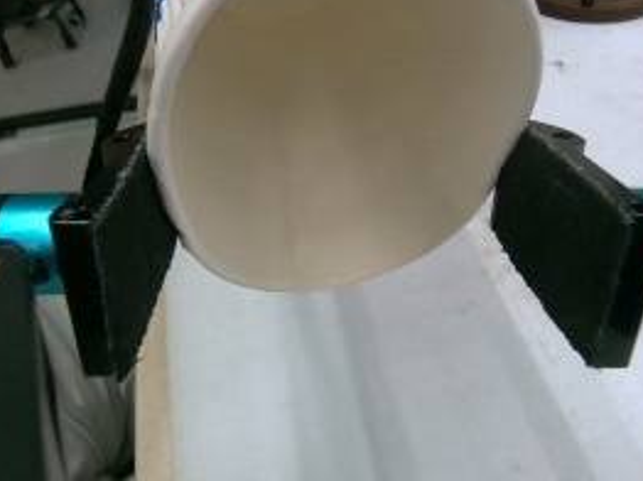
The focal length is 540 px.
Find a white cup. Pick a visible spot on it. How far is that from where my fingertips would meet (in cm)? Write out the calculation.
Where the fingertips would meet: pixel (337, 216), depth ≈ 11.2 cm
White cup: pixel (332, 192), depth ≈ 10.7 cm
Ahead = object depth - fingertip depth = 10.7 - 11.2 = -0.5 cm
Right of the fingertips ≈ -0.1 cm
Down from the fingertips ≈ -0.5 cm
Distance = sqrt(ahead^2 + right^2 + down^2) = sqrt((-0.5)^2 + (-0.1)^2 + (-0.5)^2) = 0.7 cm
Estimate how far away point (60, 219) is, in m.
0.071
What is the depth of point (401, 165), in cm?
10.6
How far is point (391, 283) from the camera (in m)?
0.230
